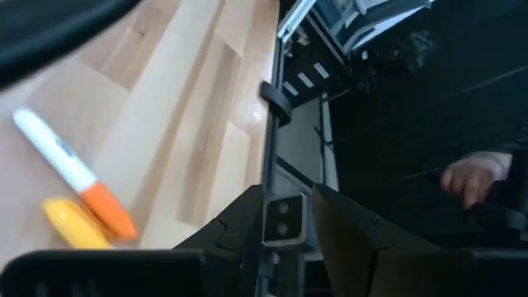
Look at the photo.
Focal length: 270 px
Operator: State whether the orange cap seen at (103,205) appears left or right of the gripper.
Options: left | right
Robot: left
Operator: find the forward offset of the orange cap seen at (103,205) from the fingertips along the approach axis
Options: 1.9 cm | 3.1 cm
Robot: 3.1 cm
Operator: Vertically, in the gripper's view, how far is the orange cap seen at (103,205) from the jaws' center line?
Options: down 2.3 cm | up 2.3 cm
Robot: down 2.3 cm
